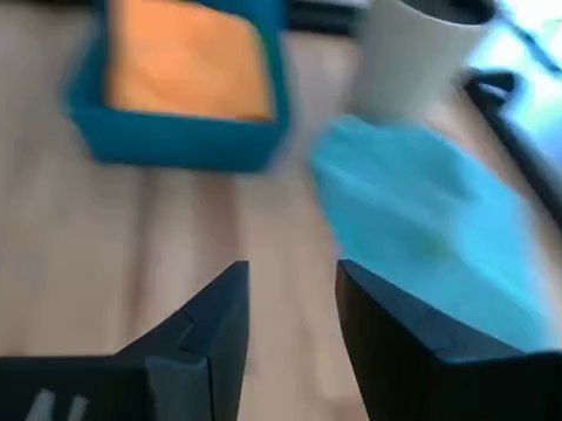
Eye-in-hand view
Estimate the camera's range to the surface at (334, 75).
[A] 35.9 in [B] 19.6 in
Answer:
[B]
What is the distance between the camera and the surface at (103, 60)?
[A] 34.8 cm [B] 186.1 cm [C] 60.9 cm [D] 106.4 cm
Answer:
[A]
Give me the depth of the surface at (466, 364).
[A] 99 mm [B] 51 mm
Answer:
[B]
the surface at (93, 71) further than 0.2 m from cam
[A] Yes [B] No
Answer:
[A]
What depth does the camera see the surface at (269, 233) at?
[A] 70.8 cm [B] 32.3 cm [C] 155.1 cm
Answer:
[B]
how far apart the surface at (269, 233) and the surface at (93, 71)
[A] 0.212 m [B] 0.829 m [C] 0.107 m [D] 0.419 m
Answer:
[A]
